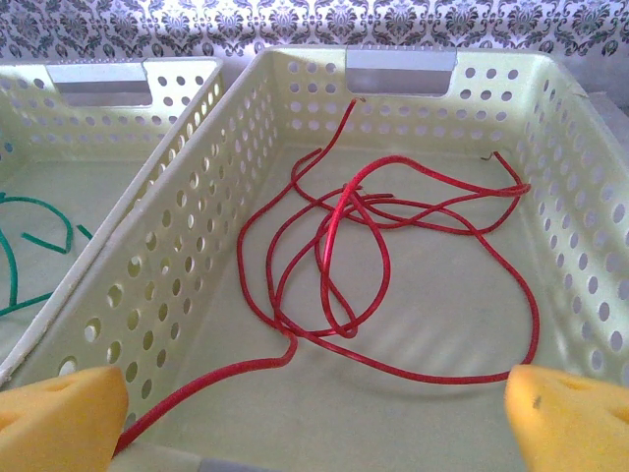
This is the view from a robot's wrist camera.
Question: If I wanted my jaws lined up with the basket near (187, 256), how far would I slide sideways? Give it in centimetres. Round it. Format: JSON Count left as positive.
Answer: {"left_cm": 6}

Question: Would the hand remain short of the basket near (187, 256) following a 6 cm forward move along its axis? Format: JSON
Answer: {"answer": true}

